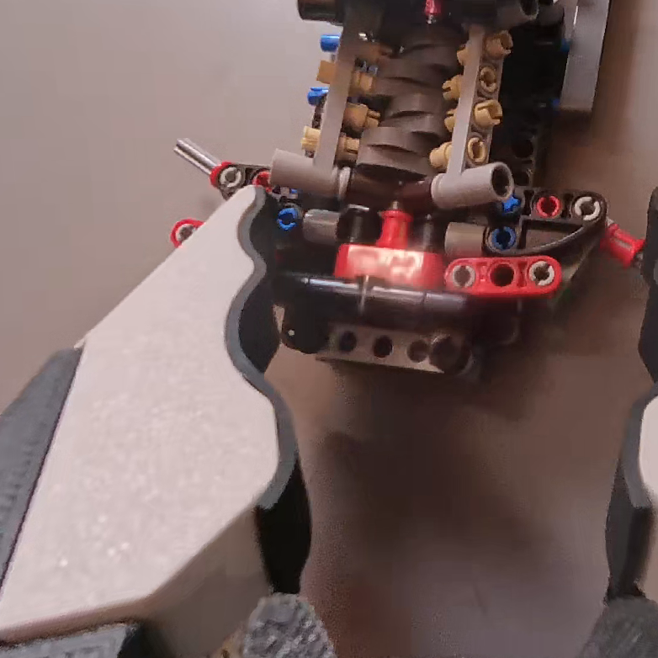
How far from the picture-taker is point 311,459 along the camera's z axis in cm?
16.8

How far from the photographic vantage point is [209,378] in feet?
0.30

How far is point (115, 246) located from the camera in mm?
192

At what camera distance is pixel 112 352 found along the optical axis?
0.10 m

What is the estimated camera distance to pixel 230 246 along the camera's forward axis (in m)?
0.11

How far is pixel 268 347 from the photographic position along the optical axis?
0.369 ft

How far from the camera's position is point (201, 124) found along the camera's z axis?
191 millimetres
